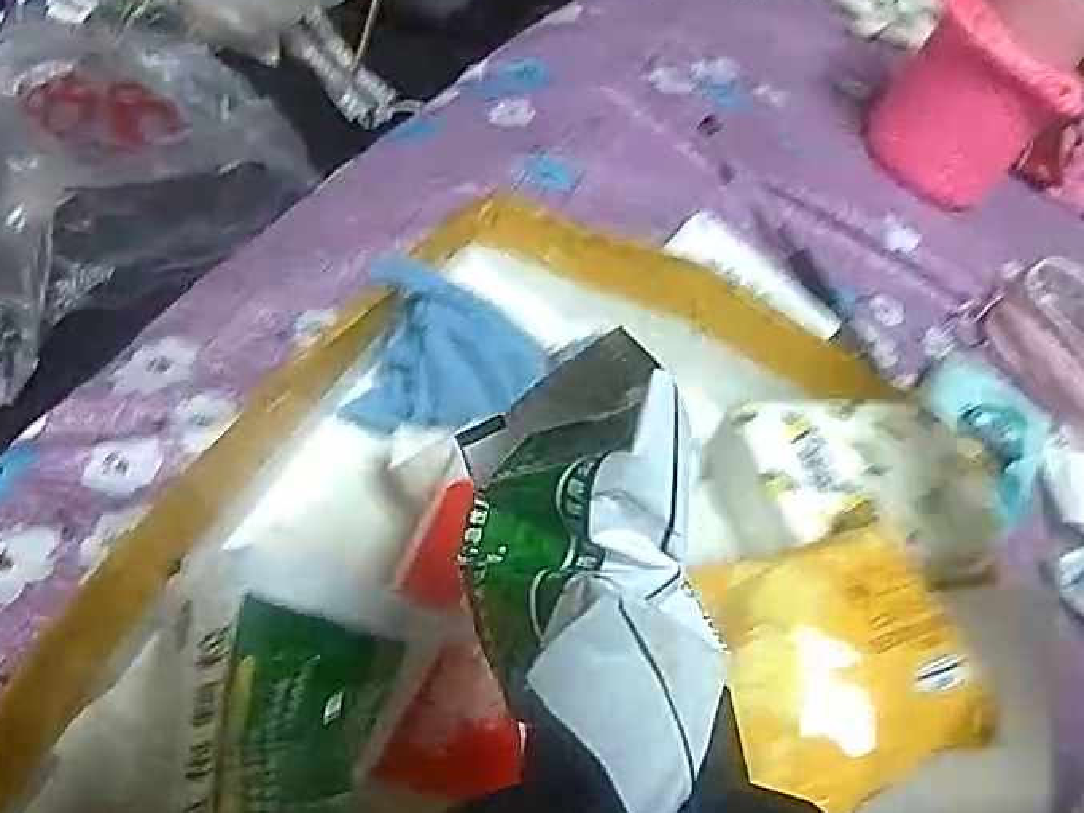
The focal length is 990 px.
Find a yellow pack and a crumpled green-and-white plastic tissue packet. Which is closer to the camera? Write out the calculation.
Yellow pack: at (853, 646), depth ≈ 18.8 cm
Crumpled green-and-white plastic tissue packet: at (591, 599), depth ≈ 10.2 cm
Compare the depths: 10.2 < 18.8
Closer to the camera: crumpled green-and-white plastic tissue packet
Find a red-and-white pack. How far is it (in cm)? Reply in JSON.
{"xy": [448, 694], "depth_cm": 17.7}
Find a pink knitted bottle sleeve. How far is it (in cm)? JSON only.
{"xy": [973, 105], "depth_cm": 46.1}
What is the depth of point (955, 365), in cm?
38.1
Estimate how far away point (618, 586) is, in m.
0.103
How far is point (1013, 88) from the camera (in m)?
0.445
